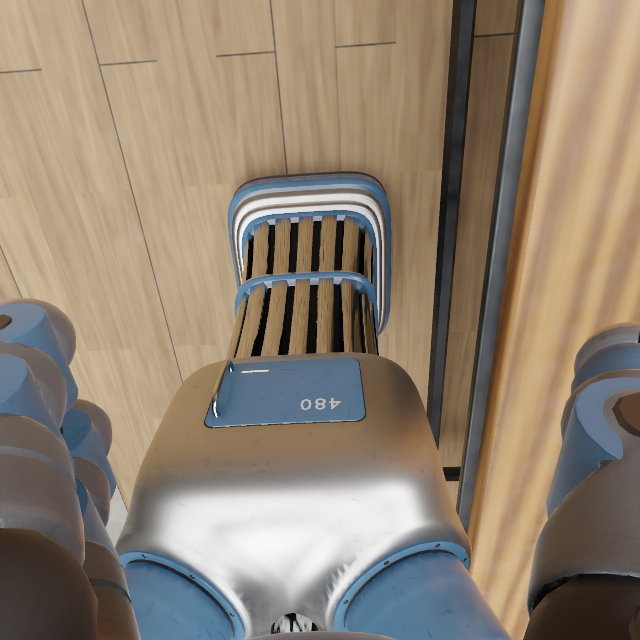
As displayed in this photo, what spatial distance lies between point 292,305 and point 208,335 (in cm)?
81.5

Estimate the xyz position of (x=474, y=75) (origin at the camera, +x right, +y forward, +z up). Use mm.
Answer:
(420, 1199, 665)

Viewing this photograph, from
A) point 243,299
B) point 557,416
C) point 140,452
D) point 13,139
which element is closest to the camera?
point 557,416

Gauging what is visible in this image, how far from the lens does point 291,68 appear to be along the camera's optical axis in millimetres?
1195

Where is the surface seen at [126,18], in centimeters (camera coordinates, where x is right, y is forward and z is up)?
(-50.2, 114.4, 78.2)

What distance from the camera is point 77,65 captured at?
47.05 inches

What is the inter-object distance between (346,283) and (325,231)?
0.789 feet

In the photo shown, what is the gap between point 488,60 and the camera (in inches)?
46.55

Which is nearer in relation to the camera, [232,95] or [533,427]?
[533,427]

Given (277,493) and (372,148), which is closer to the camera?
(277,493)

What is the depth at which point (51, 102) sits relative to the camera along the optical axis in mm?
1239

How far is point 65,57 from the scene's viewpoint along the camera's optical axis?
1.186m

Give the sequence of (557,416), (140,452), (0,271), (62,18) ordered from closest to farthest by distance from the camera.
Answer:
(557,416)
(62,18)
(0,271)
(140,452)

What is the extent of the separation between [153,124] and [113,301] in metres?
0.615

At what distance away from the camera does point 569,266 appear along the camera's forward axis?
0.557m

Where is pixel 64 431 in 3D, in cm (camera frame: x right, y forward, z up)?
(-6.1, 10.6, -2.7)

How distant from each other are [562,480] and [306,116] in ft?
4.336

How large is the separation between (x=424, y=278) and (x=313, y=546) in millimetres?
1173

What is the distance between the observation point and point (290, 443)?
18.19 inches

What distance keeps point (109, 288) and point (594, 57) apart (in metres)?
1.468

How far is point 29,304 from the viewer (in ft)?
0.319

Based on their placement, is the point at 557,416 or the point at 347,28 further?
the point at 347,28

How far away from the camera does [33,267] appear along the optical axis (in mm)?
1477
